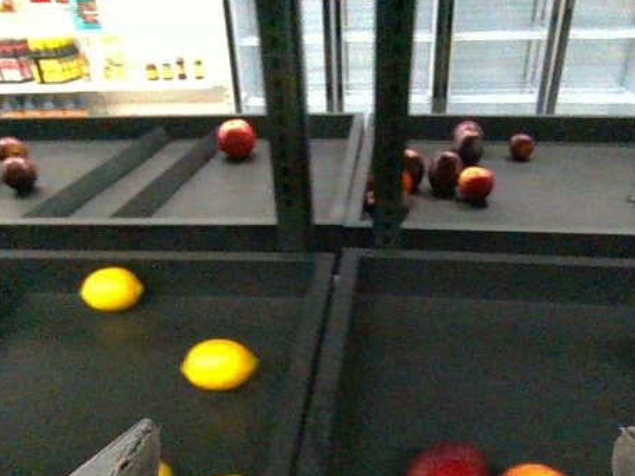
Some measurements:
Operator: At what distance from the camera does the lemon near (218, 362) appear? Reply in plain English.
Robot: The lemon near (218, 362) lies at roughly 69.5 centimeters from the camera.
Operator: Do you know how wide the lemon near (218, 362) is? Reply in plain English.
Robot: A gripper closing on the lemon near (218, 362) needs an opening of about 8.2 centimeters.
